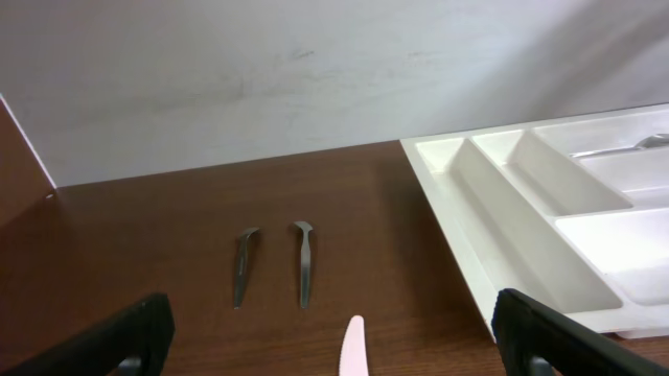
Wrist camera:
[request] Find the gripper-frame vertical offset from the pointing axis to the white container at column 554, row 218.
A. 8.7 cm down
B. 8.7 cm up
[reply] A
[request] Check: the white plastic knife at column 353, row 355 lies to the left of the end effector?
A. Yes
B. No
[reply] B
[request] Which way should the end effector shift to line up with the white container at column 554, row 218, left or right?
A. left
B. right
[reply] B
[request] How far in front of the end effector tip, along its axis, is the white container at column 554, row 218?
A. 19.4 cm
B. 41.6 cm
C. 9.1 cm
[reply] A
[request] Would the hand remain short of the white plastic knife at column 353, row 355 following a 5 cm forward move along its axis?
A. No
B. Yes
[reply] B
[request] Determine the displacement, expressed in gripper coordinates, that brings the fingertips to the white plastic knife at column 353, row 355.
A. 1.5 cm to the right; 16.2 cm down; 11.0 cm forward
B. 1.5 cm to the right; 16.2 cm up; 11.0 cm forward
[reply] A
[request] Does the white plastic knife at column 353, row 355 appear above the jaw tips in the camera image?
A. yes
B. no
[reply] B
